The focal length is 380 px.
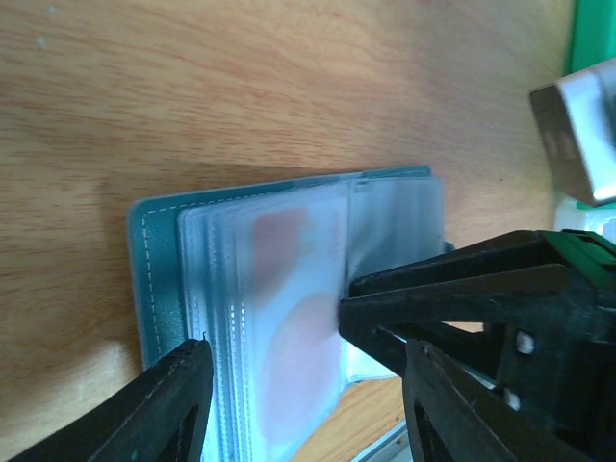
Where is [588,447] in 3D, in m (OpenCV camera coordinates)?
(0.081, 0.063, 0.107)

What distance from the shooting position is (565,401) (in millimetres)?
105

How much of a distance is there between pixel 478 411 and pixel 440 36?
0.186 metres

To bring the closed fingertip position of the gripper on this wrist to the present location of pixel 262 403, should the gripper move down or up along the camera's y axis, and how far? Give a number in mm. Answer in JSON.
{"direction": "down", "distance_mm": 22}

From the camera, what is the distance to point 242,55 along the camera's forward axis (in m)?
0.114

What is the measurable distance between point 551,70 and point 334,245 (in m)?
0.306

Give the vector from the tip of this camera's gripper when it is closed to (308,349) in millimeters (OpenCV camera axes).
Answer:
(1, 10, 42)

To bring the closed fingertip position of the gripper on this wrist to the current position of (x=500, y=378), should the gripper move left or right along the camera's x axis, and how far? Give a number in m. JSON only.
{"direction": "right", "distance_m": 0.062}

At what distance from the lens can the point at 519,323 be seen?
0.109 meters

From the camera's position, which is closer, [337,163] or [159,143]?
[159,143]

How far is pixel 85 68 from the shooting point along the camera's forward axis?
8.6 cm

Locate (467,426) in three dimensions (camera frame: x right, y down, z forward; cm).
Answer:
(2.8, 3.4, 6.3)

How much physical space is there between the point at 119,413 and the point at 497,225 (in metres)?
0.298

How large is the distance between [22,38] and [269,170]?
0.072 m

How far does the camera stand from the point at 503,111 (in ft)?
0.873

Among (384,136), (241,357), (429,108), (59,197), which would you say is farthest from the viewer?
(429,108)

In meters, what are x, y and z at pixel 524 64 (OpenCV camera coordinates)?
(0.163, -0.121, 0.278)

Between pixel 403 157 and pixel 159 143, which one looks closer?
pixel 159 143

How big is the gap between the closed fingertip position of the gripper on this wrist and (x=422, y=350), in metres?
0.028

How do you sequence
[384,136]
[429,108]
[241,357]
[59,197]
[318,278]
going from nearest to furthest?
[59,197] < [241,357] < [318,278] < [384,136] < [429,108]

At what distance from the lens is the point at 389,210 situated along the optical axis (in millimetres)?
168

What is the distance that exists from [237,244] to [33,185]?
4.9 cm

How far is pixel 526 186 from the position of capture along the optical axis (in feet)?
1.086

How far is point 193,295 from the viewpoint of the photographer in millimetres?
101

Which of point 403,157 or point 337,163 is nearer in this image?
point 337,163

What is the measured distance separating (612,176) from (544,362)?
0.194ft

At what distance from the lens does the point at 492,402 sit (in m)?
0.063
